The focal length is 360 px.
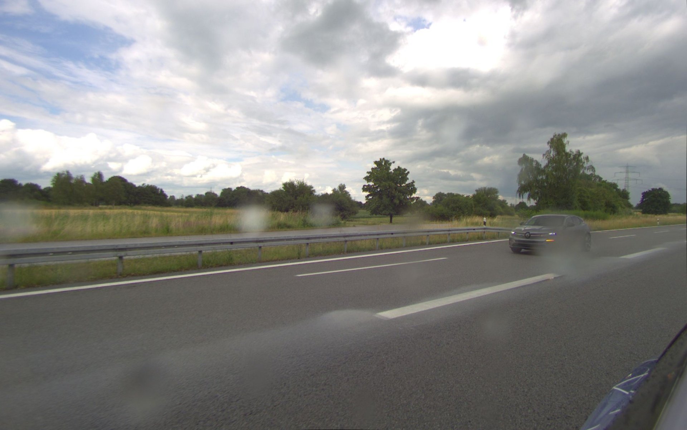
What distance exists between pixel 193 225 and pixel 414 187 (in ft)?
116

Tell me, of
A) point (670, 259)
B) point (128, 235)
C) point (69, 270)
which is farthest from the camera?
point (128, 235)

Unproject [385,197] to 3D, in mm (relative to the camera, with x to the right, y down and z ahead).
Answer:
(6609, -1863, 50160)

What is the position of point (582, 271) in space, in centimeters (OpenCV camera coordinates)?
(627, 149, 915)

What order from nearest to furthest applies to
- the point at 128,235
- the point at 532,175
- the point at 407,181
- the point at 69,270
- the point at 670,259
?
the point at 69,270, the point at 670,259, the point at 128,235, the point at 407,181, the point at 532,175

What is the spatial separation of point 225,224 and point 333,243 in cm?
840

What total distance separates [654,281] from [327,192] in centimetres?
6185

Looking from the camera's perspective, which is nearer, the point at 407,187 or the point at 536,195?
the point at 407,187

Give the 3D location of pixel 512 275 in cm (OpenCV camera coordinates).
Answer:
(415, 147, 847)

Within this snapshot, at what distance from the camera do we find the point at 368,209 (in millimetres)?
52707

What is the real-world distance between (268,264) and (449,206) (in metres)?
60.0

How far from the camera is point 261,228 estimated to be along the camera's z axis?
23350mm

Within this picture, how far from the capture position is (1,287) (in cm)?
738

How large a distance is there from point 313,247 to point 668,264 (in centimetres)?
1097

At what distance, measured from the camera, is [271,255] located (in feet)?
39.1

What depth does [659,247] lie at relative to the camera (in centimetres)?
1511

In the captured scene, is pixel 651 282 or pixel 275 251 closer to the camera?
pixel 651 282

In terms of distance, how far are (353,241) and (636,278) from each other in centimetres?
1152

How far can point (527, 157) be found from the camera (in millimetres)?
76588

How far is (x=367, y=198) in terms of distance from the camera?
52916mm

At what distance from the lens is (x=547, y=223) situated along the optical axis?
1354 cm

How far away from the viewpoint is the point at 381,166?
2002 inches

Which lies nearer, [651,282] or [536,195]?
[651,282]
